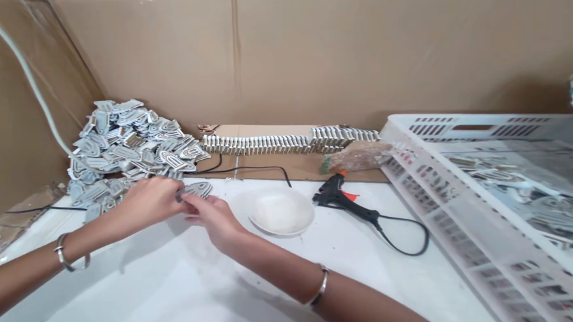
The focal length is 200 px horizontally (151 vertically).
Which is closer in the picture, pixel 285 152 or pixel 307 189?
pixel 307 189

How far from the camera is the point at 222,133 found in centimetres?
65.2

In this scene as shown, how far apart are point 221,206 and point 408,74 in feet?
1.699

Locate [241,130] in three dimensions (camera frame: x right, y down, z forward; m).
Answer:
(-0.151, -0.139, 0.670)

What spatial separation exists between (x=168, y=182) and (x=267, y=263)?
0.185m

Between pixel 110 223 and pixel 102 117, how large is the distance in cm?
32.6

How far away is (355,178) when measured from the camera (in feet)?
1.760

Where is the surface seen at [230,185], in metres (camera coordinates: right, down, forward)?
(-0.127, 0.073, 0.462)

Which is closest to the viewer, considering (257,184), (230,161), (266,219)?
(266,219)

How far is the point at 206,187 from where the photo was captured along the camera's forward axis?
0.340 meters

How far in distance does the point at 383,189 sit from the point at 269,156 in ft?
0.866

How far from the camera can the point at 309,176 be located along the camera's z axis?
515 millimetres

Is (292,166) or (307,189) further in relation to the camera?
(292,166)

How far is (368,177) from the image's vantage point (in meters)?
0.547

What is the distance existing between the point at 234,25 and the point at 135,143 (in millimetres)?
404

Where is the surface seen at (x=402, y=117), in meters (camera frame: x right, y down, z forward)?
(0.246, -0.134, 0.519)

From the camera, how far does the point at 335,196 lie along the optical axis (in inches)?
17.67

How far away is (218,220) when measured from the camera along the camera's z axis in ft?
0.913

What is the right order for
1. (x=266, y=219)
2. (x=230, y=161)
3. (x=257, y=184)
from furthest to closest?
1. (x=230, y=161)
2. (x=257, y=184)
3. (x=266, y=219)

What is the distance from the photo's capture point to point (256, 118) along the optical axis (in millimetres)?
523

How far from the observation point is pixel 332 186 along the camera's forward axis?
1.541ft

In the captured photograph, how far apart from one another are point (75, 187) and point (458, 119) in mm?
876
